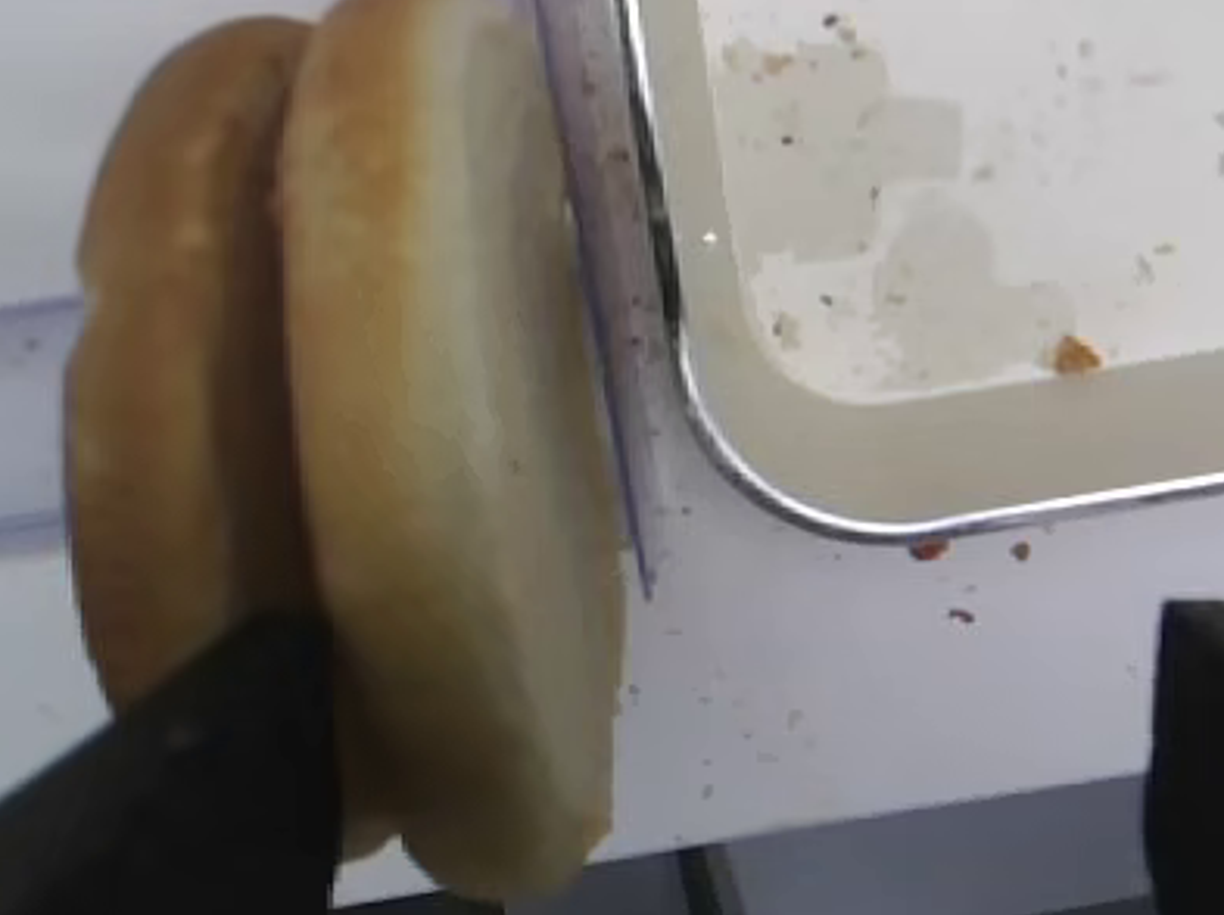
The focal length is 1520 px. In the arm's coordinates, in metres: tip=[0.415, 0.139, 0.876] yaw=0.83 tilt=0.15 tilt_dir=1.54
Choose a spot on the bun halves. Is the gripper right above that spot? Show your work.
Bun halves: pixel (409, 440)
Going straight down, the gripper lands at: (672, 423)
Error right in the image ≈ -0.026 m
Error up in the image ≈ 0.022 m
Image right, in the arm's axes = (cos(yaw), sin(yaw)) = (cos(0.83), sin(0.83)) = (0.675, 0.738)
Image up, in the arm's axes = (-sin(yaw), cos(yaw)) = (-0.738, 0.675)
Move = error right × image right + error up × image up = -0.026 × (0.675, 0.738) + 0.022 × (-0.738, 0.675) = (-0.034, -0.004) m
Target = tip + move = (0.415, 0.139) + (-0.034, -0.004) = (0.381, 0.135) m
Length of the move = √((-0.034)² + (-0.004)²) = 0.034 m
Lined up (within 0.02 m)? 0.034 ≥ 0.02, so no
